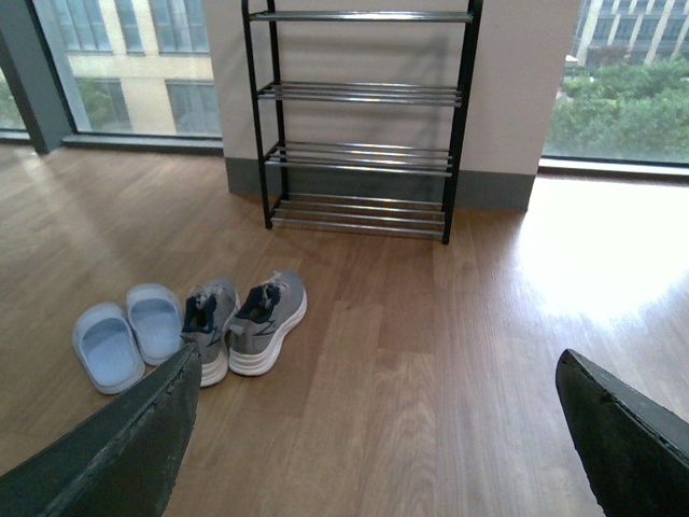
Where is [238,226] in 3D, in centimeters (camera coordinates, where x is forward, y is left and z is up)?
(123.7, 30.7, 10.6)

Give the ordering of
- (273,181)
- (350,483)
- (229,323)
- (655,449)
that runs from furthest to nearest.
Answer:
(273,181), (229,323), (350,483), (655,449)

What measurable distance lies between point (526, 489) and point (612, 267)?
68.0 centimetres

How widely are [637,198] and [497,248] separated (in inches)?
23.33

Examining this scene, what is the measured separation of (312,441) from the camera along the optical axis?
0.665 metres

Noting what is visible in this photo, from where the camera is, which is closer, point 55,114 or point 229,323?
point 229,323

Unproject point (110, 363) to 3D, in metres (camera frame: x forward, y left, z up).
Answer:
(0.778, 0.429, -0.183)

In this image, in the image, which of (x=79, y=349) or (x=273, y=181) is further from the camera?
(x=273, y=181)

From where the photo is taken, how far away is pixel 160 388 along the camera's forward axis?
8.1 centimetres

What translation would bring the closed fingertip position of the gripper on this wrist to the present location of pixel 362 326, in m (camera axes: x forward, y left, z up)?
(0.776, -0.028, -0.107)

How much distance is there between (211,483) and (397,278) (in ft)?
1.928

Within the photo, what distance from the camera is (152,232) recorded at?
1215 mm

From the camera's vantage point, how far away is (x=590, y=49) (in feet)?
4.459

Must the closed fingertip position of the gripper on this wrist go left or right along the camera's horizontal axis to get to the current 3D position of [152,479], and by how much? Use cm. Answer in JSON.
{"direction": "left", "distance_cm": 4.4}

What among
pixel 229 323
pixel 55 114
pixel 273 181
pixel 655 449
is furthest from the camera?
pixel 55 114

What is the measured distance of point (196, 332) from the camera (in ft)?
2.446

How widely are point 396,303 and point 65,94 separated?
176.9 cm

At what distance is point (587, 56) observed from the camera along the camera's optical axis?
1.370 m

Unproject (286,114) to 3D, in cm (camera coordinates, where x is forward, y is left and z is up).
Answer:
(126.6, 17.2, 44.1)

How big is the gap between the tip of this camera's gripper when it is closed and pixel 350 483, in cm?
58.7

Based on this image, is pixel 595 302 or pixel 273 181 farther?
pixel 273 181

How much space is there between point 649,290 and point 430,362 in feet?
1.903

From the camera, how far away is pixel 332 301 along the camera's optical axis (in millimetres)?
944

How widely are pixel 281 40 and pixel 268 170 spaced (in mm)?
393

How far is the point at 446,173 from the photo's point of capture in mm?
1169

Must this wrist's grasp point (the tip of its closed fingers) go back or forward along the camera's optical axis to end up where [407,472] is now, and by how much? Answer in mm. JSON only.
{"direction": "forward", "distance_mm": 521}

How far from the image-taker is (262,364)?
760 millimetres
